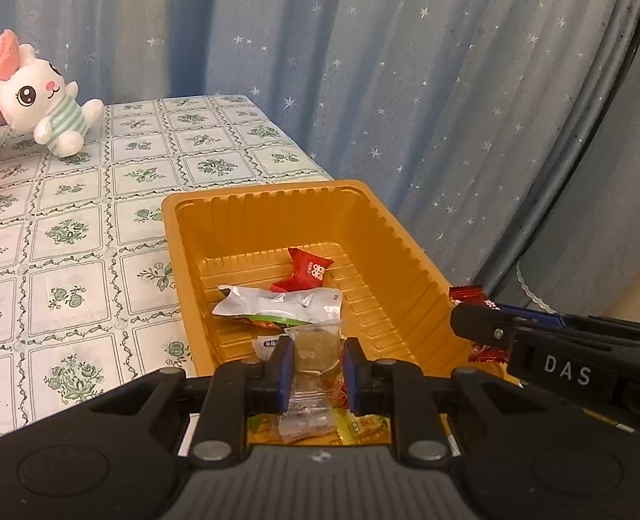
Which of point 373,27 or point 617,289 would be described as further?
point 617,289

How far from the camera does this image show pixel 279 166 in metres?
0.500

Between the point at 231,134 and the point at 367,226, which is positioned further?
the point at 231,134

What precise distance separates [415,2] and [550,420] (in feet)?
2.739

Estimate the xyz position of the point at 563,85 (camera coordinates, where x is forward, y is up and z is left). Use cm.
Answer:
(80.9, 50.6, -70.7)

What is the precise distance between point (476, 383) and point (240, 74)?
30.54 inches

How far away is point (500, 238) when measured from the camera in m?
1.170

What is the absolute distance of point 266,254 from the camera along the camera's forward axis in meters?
0.377

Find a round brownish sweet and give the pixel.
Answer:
(315, 350)

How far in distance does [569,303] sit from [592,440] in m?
1.187

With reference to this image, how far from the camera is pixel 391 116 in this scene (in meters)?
0.823

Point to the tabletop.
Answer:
(79, 220)

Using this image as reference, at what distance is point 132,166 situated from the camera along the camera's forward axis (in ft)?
1.428

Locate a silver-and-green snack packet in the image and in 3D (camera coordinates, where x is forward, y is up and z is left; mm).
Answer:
[281, 306], at (300, -38, 32)

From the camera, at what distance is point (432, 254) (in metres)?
1.322

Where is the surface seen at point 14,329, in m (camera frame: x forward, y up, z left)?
(0.238, -0.062, 0.270)

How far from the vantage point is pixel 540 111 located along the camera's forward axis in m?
0.888

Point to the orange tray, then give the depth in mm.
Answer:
[394,239], 346 mm

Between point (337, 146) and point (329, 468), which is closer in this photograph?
point (329, 468)

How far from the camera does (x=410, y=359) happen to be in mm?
317

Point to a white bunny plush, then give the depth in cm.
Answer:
[47, 106], 36.0 cm

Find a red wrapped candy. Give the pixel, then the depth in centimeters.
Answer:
[308, 266], 34.0 centimeters

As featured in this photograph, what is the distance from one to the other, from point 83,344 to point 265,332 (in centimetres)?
15.7
